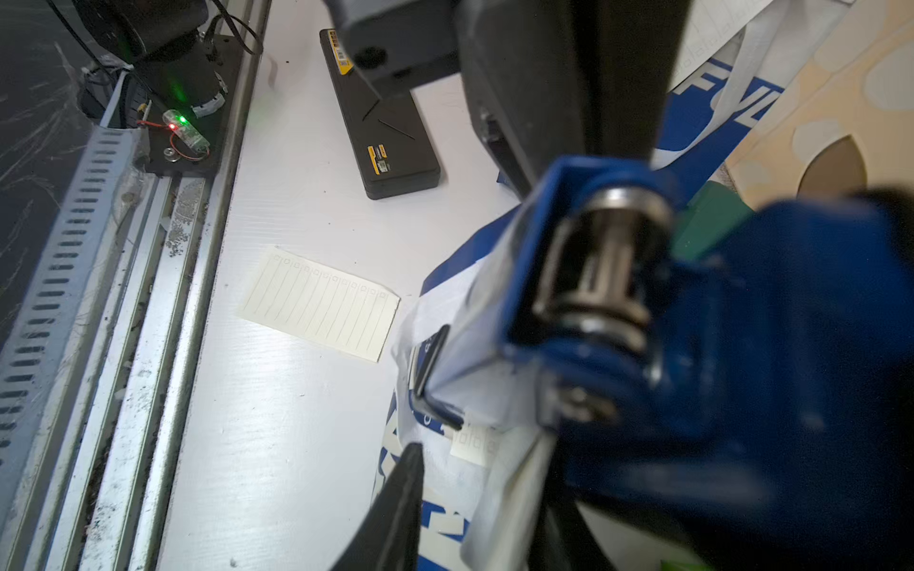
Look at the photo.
distance, fingertips to the thin white receipt located at column 325, row 306 = 26.9 cm
